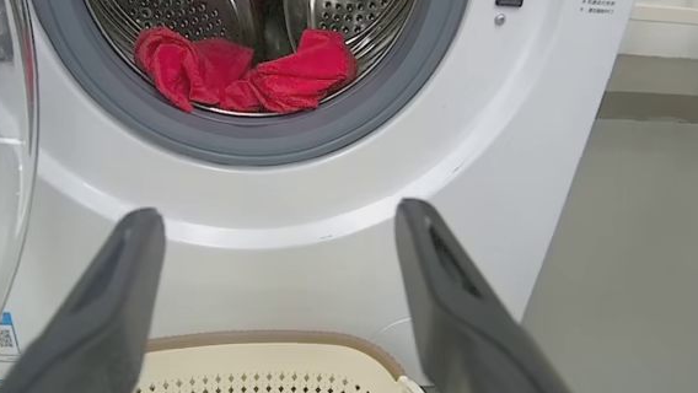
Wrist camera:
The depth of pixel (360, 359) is 56.0 centimetres.
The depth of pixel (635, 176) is 109.7 centimetres.
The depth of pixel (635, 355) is 76.6 centimetres.
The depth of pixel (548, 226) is 55.5 centimetres.
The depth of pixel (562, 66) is 45.7 centimetres.
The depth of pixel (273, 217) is 52.8 centimetres.
